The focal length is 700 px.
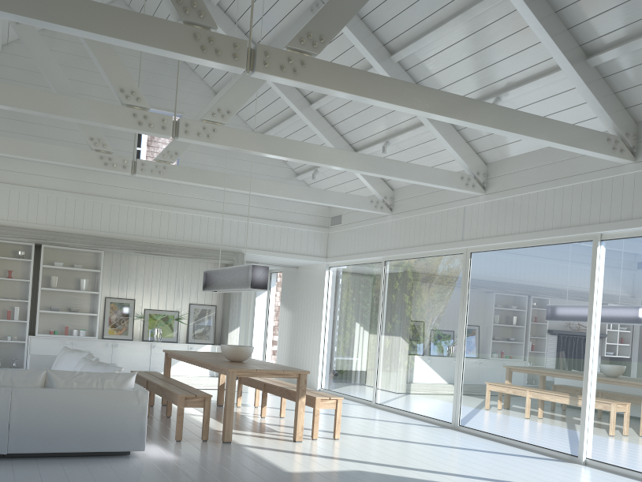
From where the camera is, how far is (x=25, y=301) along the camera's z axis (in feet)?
35.7

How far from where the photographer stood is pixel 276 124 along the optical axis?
1195 centimetres

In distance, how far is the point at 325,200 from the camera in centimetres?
1062

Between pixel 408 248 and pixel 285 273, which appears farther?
pixel 285 273

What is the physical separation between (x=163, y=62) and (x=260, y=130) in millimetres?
1928

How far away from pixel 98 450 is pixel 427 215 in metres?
6.00

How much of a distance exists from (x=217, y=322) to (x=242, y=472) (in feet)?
23.1

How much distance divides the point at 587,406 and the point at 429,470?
2.02 meters

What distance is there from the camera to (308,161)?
7989mm

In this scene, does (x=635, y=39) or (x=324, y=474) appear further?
(x=635, y=39)

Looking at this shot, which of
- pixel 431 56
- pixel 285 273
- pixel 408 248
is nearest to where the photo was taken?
pixel 431 56

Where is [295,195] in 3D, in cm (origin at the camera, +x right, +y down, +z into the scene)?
(-38, -66, 1043)

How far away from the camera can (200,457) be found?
19.9ft

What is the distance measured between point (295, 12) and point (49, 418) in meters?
5.91

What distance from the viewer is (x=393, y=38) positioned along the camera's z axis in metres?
8.35

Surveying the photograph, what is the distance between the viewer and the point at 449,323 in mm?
9395

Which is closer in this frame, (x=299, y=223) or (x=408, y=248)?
(x=408, y=248)

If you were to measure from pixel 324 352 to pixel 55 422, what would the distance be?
7.63 m

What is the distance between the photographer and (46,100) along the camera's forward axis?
6.85 m

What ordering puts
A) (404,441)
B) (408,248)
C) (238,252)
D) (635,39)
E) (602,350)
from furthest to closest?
(238,252) > (408,248) > (404,441) > (602,350) > (635,39)

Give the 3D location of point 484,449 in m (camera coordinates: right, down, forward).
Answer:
(1.83, 2.32, 7.53)

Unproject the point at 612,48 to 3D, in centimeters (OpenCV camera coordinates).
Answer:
(263, -172, 646)

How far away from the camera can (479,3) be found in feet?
23.1
